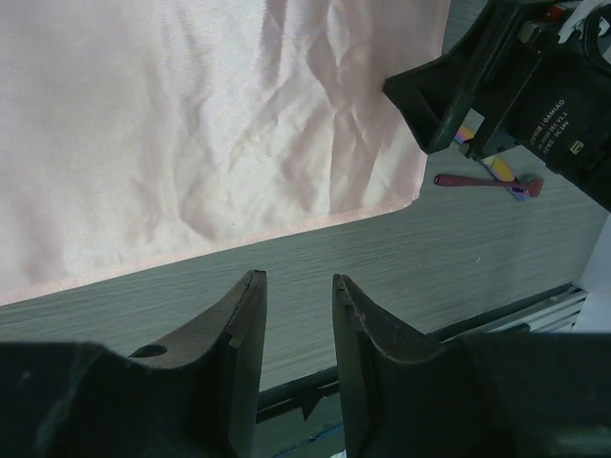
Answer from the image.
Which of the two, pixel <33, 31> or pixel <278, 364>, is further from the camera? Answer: Pixel <278, 364>
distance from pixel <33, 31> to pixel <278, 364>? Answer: 31 cm
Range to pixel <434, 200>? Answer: 39 cm
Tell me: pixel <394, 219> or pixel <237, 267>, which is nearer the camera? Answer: Pixel <237, 267>
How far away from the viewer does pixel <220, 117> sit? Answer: 25 cm
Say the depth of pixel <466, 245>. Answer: 45 cm
